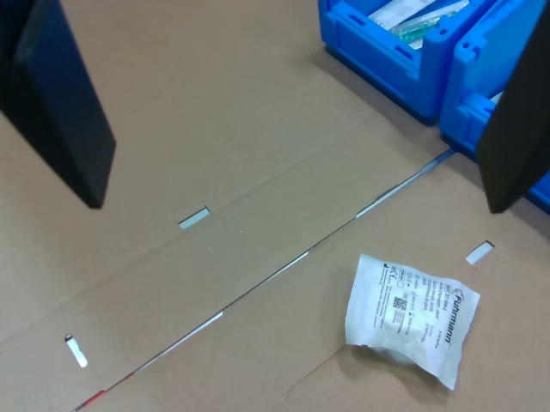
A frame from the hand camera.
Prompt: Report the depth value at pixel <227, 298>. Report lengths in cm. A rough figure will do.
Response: Around 39 centimetres

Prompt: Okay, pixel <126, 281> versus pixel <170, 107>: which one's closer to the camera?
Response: Pixel <126, 281>

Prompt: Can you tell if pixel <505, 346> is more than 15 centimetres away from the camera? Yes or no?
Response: Yes

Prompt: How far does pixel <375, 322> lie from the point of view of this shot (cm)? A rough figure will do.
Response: Around 34 centimetres

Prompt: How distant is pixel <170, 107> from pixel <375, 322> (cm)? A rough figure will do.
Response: Around 29 centimetres

